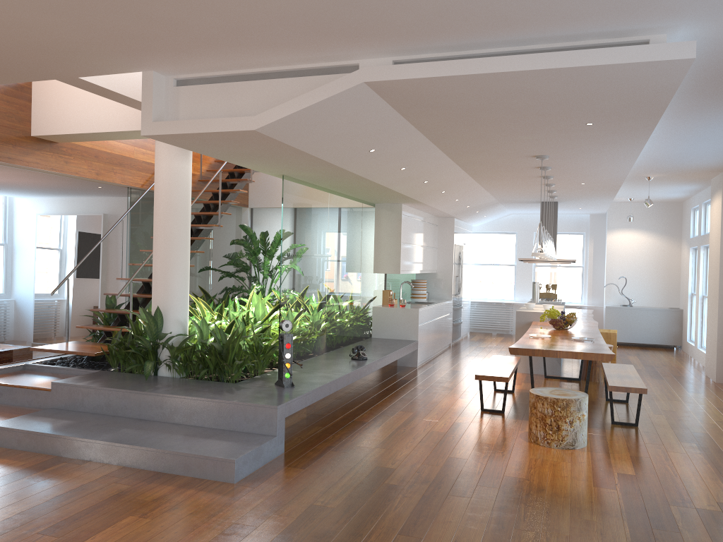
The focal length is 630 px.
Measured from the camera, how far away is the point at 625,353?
10.6 m

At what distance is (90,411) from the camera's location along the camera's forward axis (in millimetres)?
5093

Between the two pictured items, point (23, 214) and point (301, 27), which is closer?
point (301, 27)

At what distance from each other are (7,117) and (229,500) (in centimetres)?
429

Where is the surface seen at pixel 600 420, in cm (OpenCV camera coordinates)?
(224, 141, 588)

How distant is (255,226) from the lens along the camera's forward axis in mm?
10190

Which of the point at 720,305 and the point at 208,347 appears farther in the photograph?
the point at 720,305

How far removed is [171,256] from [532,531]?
377 cm

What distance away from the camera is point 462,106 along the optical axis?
4315 mm

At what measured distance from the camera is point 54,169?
6.35 m

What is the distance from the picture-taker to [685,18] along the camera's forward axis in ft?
10.4

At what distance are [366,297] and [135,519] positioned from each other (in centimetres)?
548

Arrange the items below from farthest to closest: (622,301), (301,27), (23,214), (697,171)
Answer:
1. (622,301)
2. (23,214)
3. (697,171)
4. (301,27)

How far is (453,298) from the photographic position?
11081 millimetres

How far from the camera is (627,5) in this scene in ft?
9.95

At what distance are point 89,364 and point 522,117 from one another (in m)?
4.64

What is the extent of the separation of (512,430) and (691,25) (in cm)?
347

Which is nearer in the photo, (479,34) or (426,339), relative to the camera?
(479,34)

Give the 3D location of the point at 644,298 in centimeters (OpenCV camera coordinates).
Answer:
(539, 52, 1190)

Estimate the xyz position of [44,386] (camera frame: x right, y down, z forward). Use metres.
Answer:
(-2.69, 0.98, 5.31)

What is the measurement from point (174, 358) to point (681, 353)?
8.88m

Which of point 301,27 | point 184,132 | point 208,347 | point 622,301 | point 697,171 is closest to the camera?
point 301,27

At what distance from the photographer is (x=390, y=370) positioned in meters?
8.32
